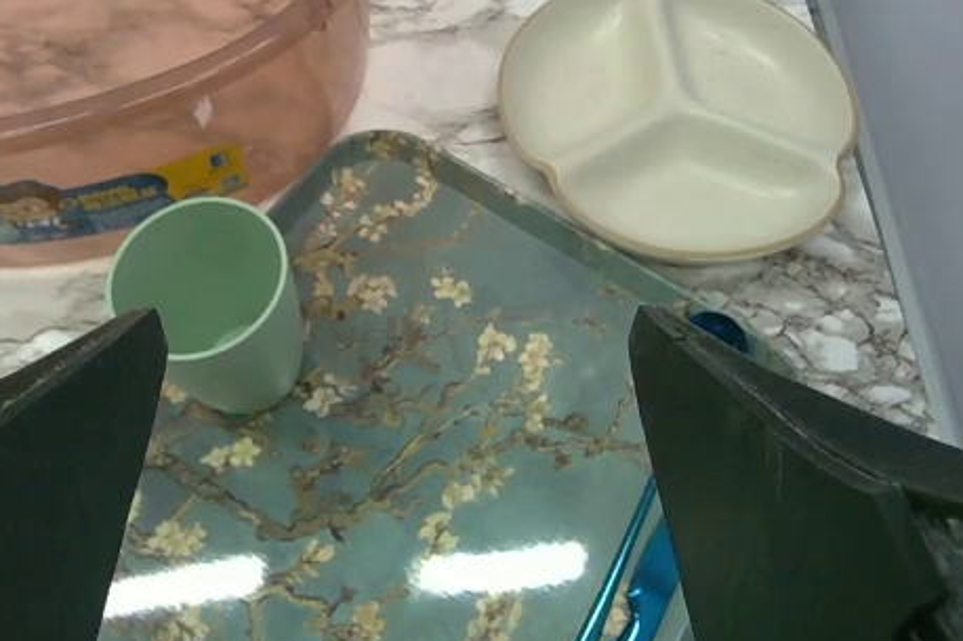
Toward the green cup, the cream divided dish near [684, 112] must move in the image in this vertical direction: down.
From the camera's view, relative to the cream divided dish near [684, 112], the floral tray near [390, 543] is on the left.
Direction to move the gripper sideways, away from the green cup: right.
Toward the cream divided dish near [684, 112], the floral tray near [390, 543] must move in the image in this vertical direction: up.
